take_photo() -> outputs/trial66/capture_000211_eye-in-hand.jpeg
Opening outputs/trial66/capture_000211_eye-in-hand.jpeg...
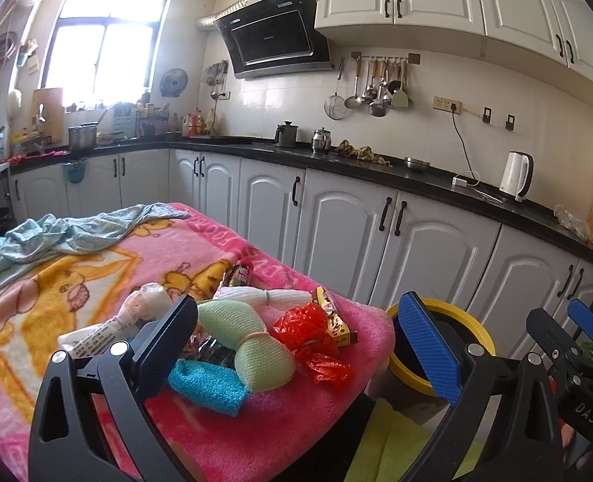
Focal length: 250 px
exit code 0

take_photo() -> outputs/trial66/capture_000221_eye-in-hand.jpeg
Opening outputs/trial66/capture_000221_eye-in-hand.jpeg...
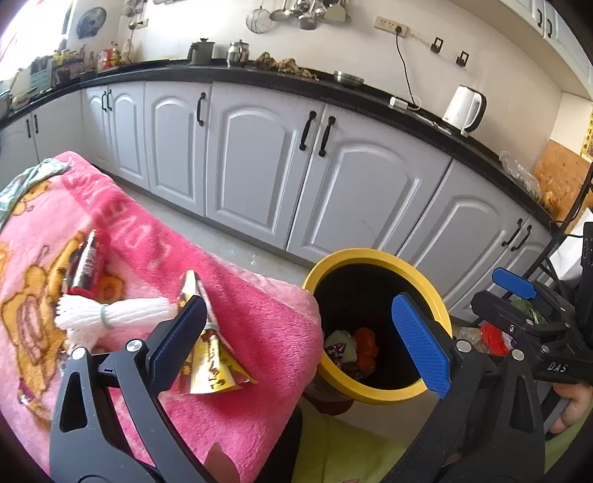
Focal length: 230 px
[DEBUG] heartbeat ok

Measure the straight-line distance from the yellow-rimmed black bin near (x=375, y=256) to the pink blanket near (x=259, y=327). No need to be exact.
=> 0.3 meters
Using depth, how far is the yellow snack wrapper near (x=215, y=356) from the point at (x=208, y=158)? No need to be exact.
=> 0.8 meters
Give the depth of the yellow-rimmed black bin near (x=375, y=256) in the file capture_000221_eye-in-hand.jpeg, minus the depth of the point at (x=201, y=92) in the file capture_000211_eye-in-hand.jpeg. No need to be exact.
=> -1.6 meters
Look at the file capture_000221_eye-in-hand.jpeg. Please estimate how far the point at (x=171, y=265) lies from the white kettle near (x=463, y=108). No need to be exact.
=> 1.1 meters
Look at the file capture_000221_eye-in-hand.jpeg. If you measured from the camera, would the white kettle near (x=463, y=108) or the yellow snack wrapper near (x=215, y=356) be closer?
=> the yellow snack wrapper
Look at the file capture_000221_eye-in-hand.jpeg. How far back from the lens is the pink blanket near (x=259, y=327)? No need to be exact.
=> 0.2 meters
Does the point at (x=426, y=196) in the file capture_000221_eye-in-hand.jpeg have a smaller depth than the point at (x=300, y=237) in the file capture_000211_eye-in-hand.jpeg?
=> yes
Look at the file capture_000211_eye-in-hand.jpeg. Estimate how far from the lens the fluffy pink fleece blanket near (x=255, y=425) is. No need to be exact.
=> 0.2 meters
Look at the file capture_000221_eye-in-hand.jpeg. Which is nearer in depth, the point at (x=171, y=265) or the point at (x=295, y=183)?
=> the point at (x=171, y=265)
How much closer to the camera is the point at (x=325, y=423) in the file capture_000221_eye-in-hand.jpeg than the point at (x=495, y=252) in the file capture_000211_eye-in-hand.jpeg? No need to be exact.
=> 0.4 meters
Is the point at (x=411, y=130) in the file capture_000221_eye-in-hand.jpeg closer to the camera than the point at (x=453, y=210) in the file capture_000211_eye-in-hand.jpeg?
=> yes
